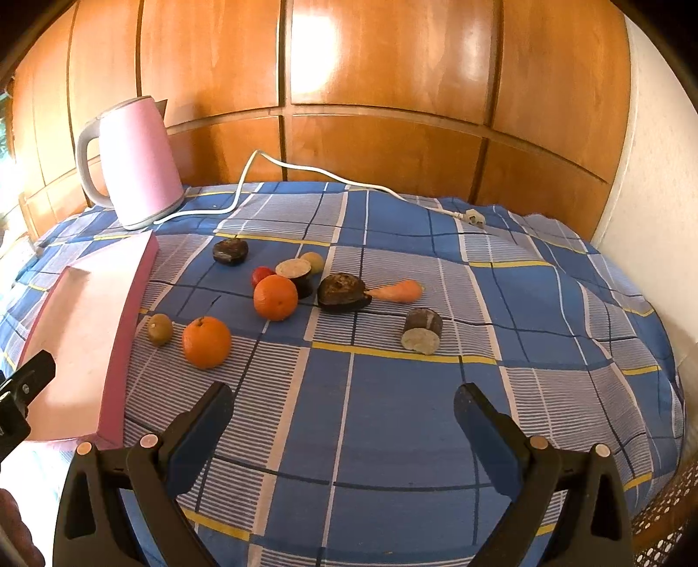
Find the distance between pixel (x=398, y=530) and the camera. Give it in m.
around 0.115 m
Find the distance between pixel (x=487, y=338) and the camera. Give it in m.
around 0.233 m
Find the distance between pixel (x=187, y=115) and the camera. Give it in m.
around 0.409 m
